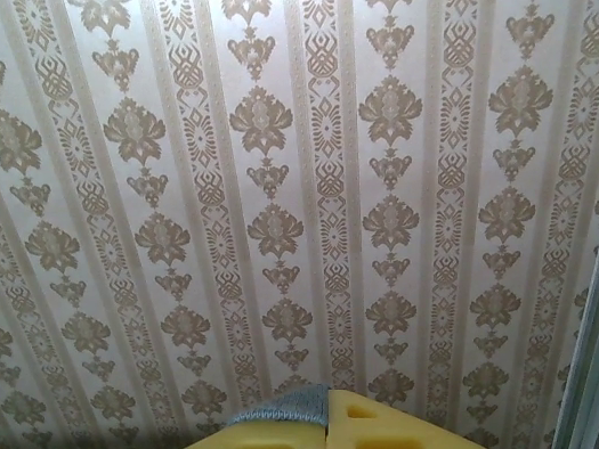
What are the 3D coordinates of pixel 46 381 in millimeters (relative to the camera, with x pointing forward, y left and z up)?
(662, 375, -233)

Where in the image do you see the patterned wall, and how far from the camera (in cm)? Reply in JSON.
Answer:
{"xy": [272, 176], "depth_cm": 52.0}

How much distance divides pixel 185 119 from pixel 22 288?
0.33 metres

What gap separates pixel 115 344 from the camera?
630 mm

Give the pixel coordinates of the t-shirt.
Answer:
(284,403)

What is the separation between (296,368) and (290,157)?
313 millimetres

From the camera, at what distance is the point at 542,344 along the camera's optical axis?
609 mm

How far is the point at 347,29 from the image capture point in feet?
1.49

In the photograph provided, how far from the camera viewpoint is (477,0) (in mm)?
437

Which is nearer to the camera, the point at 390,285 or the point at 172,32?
the point at 172,32

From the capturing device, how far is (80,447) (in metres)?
0.72

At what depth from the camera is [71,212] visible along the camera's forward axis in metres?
0.55

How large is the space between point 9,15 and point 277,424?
21.03 inches

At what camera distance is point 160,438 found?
70.6cm

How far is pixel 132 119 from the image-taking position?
1.632 ft

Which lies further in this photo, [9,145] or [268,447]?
[9,145]

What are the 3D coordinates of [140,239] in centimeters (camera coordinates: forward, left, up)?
(56.0, 19.6, -2.0)

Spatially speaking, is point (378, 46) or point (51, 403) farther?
point (51, 403)

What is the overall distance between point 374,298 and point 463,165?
203mm
